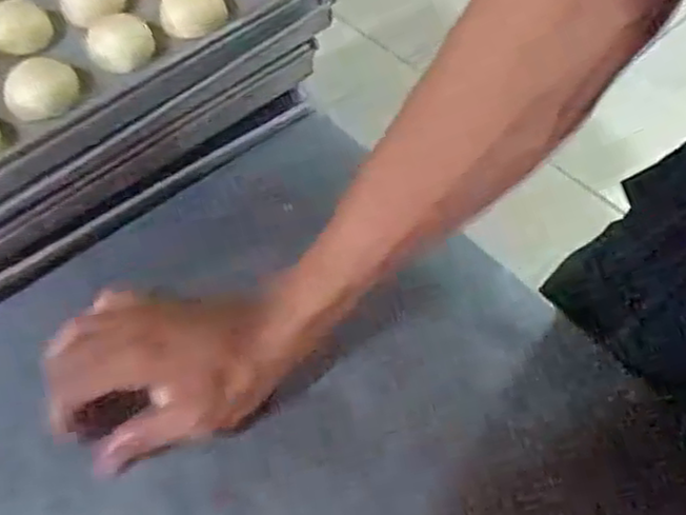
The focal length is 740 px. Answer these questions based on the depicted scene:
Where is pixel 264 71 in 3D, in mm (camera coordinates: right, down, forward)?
(-63, -149, 585)

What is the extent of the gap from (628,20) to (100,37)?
39.2 centimetres

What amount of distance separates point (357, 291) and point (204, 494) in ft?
0.516

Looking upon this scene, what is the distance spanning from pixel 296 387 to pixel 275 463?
52mm

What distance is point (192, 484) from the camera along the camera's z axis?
0.457m

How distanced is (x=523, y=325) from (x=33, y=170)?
359 millimetres

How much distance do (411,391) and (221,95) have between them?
0.269 metres

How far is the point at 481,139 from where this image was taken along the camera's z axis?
357 millimetres

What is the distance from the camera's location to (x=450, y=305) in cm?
52.1

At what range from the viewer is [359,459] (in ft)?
1.561

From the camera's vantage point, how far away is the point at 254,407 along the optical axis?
457mm

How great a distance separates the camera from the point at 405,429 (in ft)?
1.594

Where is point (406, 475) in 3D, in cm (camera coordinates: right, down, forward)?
(4.0, 13.6, 47.1)

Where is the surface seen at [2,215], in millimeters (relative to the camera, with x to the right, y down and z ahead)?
(-238, -29, 514)

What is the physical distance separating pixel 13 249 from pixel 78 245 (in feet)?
0.146

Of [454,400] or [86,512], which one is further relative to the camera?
[454,400]

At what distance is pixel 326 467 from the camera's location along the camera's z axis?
47.2 cm

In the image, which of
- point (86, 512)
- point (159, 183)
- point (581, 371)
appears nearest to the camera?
point (86, 512)

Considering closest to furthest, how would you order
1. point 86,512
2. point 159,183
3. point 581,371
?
point 86,512
point 581,371
point 159,183

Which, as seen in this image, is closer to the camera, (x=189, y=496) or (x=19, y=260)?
(x=189, y=496)

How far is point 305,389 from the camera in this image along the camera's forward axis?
0.497 metres

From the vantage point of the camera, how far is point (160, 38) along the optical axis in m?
0.586
